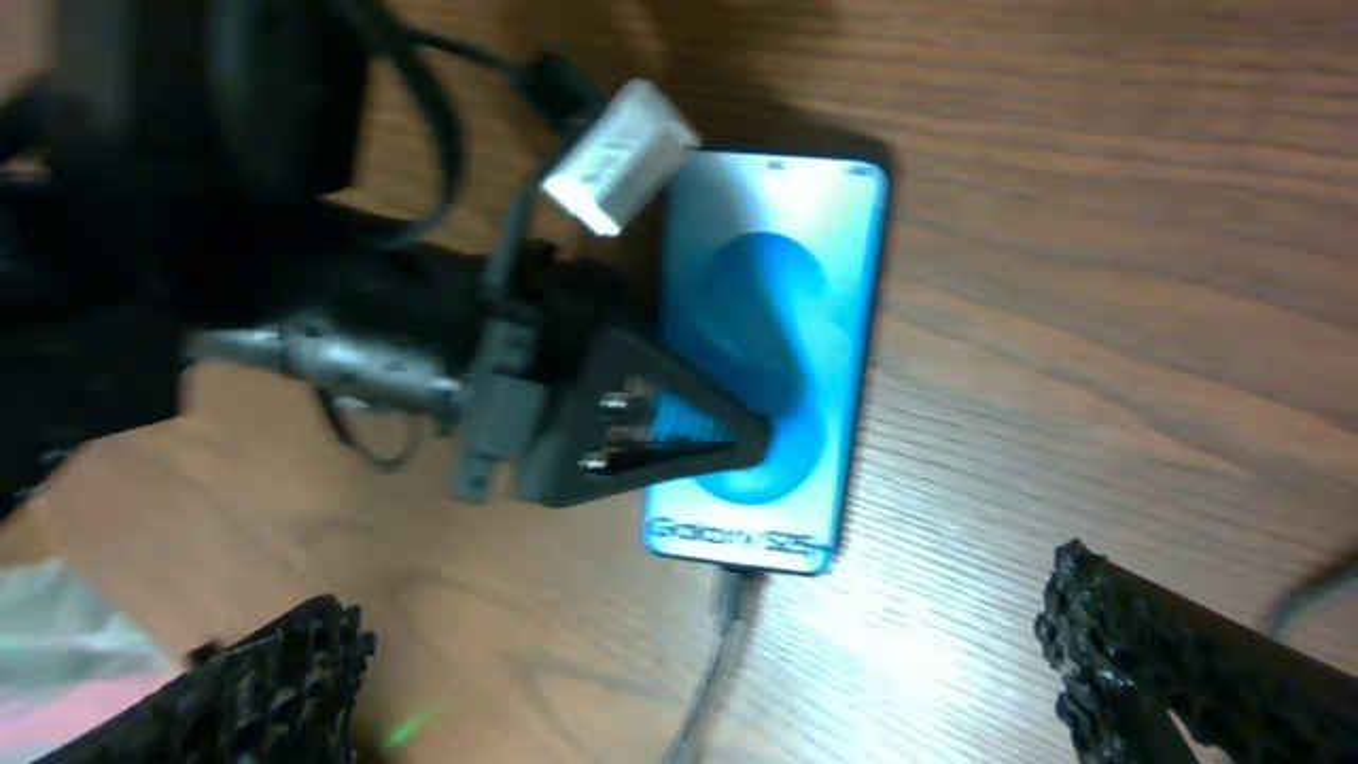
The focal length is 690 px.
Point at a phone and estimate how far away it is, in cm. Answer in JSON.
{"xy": [775, 215], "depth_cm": 24.3}
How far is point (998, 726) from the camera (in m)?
0.250
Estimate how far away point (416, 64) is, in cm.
18.7
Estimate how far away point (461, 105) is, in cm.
32.3
